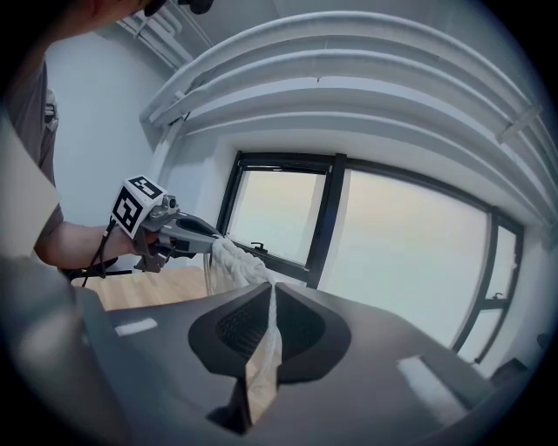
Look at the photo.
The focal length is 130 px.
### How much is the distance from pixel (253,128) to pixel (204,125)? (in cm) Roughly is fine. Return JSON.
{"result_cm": 67}

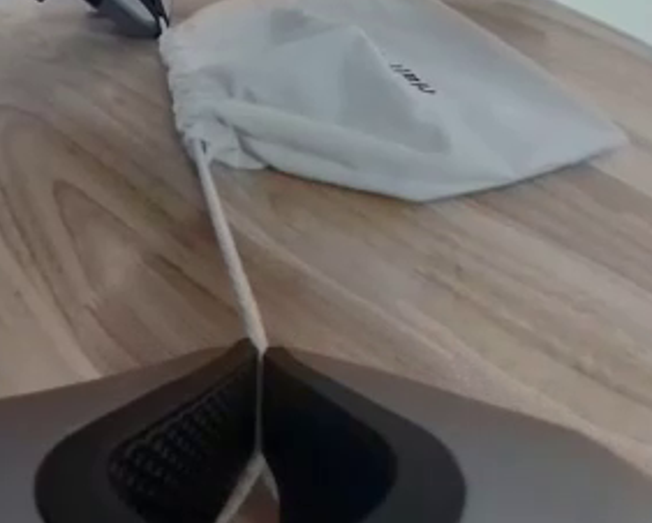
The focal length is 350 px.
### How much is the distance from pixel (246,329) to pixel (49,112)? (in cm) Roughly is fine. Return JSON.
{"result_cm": 20}

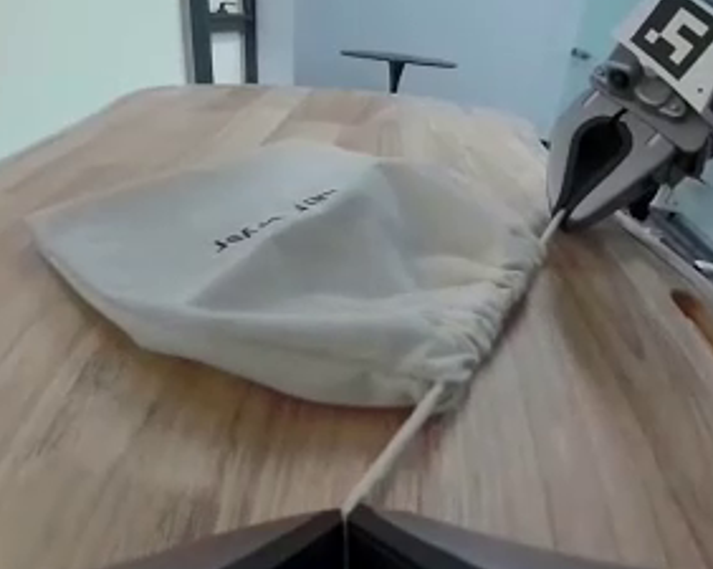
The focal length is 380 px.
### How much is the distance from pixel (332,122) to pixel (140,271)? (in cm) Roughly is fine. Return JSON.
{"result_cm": 39}

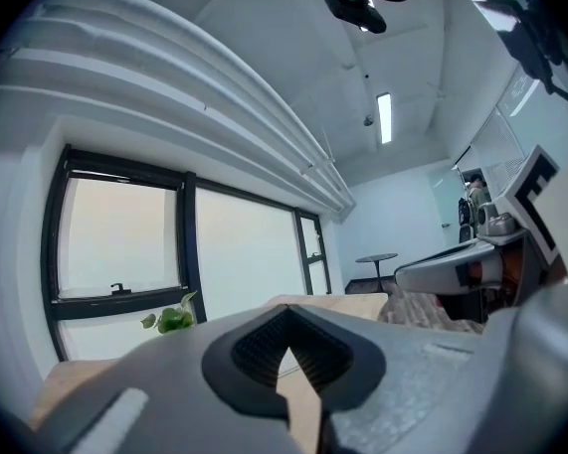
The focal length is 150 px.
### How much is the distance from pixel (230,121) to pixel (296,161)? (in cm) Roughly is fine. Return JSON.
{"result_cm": 75}

